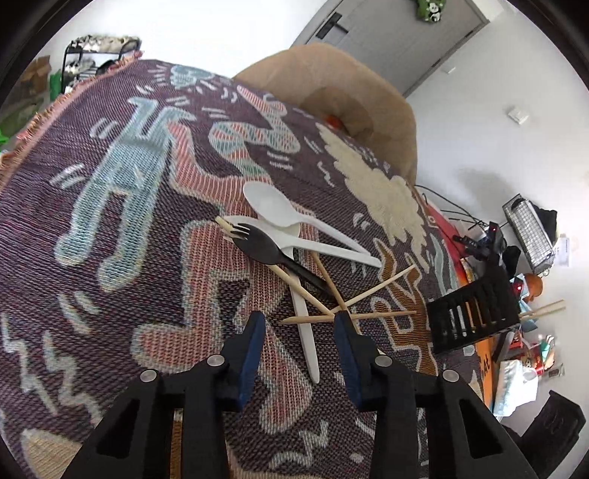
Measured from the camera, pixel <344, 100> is 54 cm away.
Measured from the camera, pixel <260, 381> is 12 cm away.
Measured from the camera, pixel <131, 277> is 11 cm away.
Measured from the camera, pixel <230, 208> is 18 cm away.
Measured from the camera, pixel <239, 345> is 9 cm away.
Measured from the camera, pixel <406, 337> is 22 cm away.
